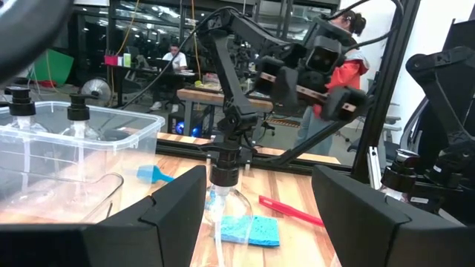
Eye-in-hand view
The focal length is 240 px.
Suppose I rotate this shot 90° clockwise to make it portrait. Will the black bottle cap at 22,104 sit lower or higher in the frame than the sponge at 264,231?
Higher
If someone behind the camera can't find the sponge, should I say check to the right or left of the black bottle cap at 22,104?
Right
